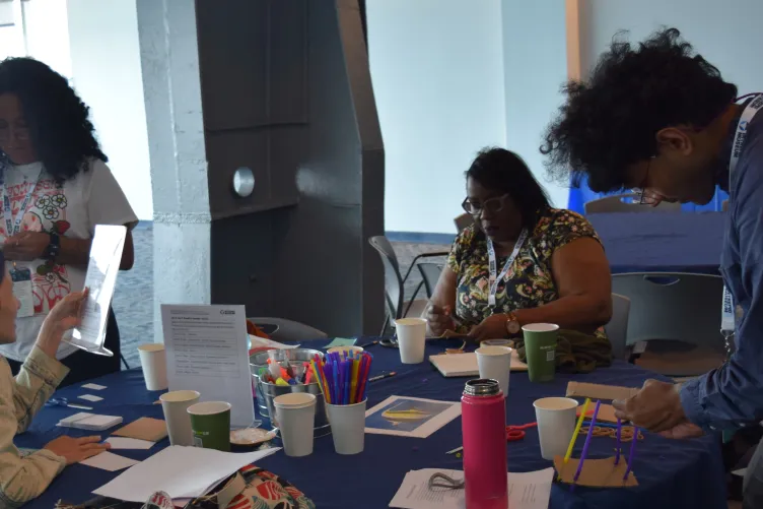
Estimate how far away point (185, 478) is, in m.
3.58
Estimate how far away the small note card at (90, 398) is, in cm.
430.2
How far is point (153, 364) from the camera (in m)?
4.34
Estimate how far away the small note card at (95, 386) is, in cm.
441.9
